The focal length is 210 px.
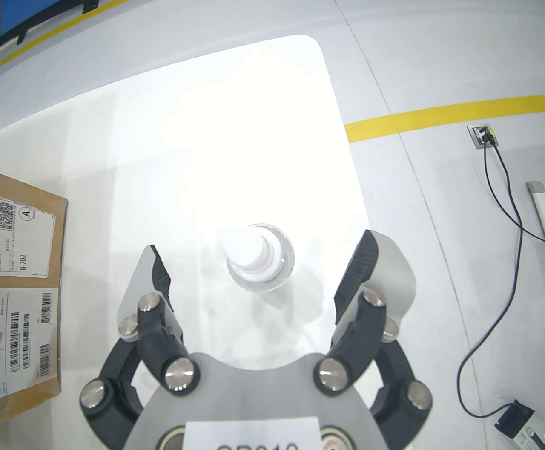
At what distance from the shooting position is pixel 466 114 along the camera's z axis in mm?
826

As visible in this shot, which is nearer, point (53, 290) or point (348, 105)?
point (53, 290)

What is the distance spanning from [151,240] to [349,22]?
1.561 metres

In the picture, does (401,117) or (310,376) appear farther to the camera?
(401,117)

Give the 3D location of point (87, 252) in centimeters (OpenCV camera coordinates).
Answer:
(-20.3, 2.9, 22.8)

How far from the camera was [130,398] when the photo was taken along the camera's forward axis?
0.219 ft

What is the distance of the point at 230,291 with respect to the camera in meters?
0.202

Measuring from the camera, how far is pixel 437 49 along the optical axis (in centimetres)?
94.9

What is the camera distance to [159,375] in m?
0.060

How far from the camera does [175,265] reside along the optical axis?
0.213 metres

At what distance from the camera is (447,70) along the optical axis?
0.913 m

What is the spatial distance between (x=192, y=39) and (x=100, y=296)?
1592 mm

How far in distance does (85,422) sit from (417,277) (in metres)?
0.915

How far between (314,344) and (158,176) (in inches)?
9.46

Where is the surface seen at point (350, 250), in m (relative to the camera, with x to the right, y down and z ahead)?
(0.082, 0.024, 0.195)

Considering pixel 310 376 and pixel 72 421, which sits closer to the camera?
pixel 310 376

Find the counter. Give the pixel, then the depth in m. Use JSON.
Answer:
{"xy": [212, 127], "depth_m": 0.238}

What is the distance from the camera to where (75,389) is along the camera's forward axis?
20.3 centimetres
